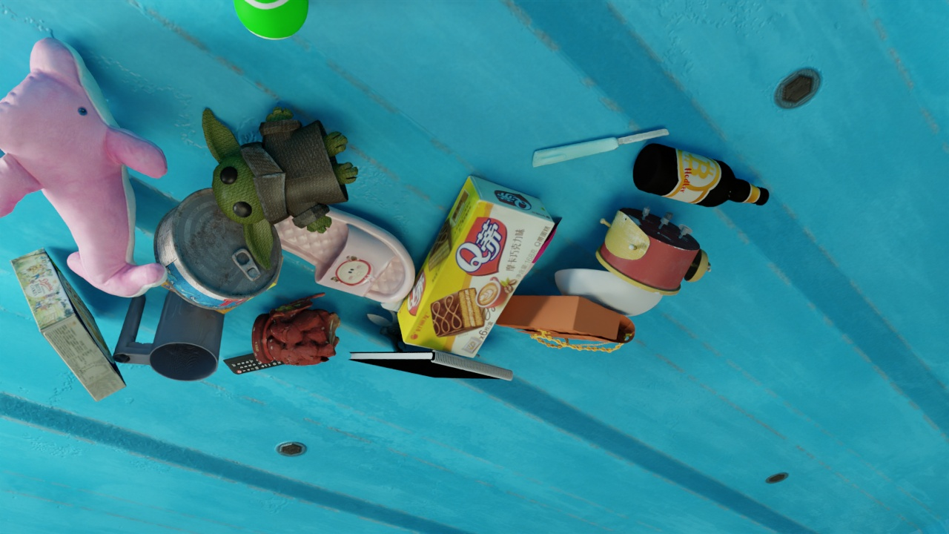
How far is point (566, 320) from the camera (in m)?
0.92
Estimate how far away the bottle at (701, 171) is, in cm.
84.4
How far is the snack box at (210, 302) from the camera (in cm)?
84.8
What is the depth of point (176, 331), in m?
0.85
